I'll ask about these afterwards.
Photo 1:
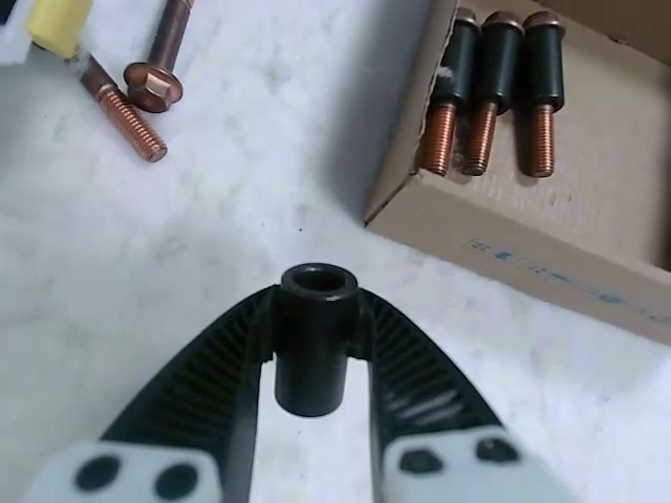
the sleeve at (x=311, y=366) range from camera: 12 centimeters
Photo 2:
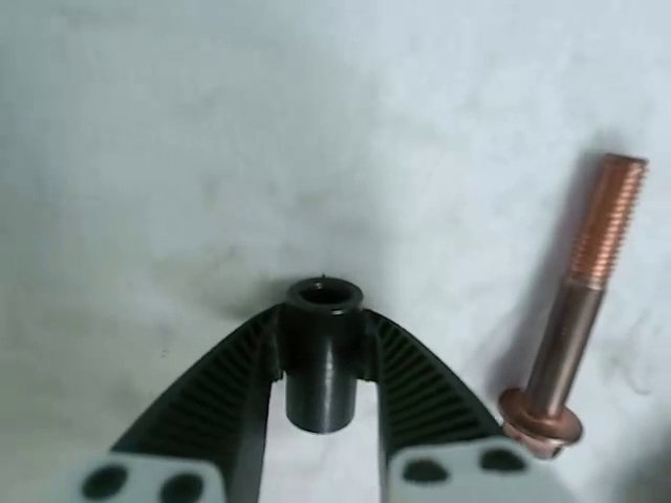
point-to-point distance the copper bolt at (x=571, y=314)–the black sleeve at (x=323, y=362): 7 centimeters
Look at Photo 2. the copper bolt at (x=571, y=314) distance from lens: 13 centimeters
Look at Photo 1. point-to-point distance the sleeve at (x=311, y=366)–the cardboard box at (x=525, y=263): 9 centimeters
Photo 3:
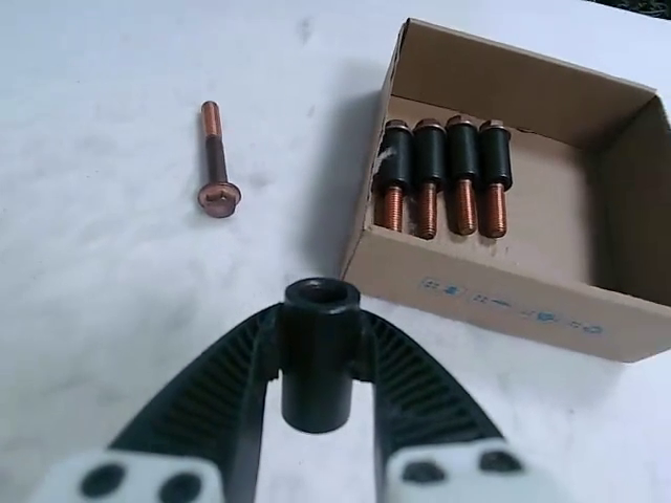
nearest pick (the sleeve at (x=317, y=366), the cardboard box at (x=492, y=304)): The sleeve
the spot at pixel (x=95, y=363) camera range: 19 centimeters
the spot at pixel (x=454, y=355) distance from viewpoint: 22 centimeters
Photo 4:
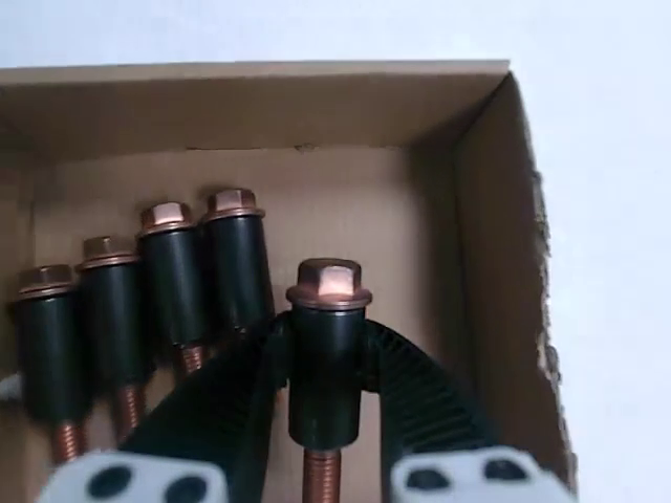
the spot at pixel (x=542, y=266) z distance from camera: 13 centimeters
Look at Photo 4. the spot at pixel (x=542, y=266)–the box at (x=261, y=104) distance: 9 centimeters
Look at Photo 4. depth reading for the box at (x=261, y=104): 14 centimeters
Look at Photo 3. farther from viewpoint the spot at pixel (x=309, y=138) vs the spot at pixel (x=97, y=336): The spot at pixel (x=309, y=138)
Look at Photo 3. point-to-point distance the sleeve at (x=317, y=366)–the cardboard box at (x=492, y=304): 11 centimeters
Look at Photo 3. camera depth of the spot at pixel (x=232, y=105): 28 centimeters
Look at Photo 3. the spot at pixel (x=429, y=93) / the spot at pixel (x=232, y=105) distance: 12 centimeters
